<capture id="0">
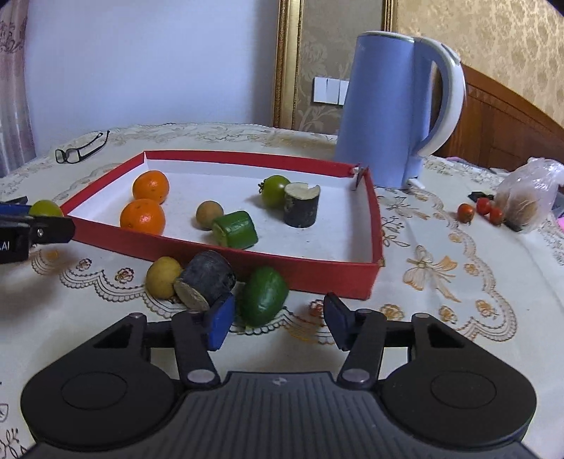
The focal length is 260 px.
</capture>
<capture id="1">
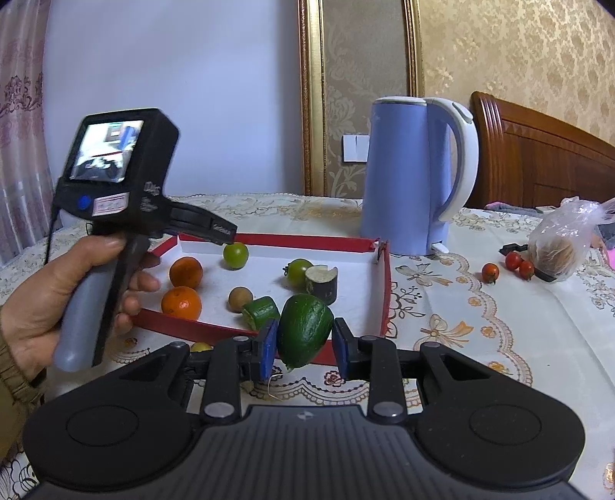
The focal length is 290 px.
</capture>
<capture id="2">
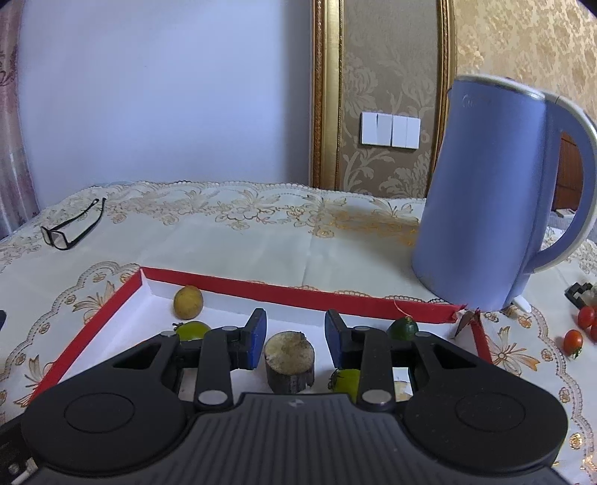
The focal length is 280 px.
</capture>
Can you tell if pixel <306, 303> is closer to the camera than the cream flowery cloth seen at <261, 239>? yes
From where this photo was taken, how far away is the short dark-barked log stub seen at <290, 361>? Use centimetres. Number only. 17.2
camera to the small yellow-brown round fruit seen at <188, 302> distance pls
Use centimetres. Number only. 23.0
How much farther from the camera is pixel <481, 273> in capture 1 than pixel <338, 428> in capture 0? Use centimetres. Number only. 29.7
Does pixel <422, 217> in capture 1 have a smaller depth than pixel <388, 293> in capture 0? no
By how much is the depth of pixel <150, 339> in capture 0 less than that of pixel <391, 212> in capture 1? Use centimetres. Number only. 31.6
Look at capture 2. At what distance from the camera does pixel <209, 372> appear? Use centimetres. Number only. 6.6
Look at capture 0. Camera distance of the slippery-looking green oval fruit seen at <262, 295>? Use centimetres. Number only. 15.2
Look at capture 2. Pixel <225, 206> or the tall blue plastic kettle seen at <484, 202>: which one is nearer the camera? tall blue plastic kettle seen at <484, 202>
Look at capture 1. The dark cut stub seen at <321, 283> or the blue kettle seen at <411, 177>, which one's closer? dark cut stub
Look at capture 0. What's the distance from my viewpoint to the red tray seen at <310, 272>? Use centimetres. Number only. 17.3
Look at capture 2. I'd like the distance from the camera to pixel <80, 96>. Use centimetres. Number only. 66.3
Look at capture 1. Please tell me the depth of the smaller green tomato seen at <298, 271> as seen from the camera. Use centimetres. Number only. 32.3
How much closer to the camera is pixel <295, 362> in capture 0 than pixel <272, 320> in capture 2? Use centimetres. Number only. 9.8
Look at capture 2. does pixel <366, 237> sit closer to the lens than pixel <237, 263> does no
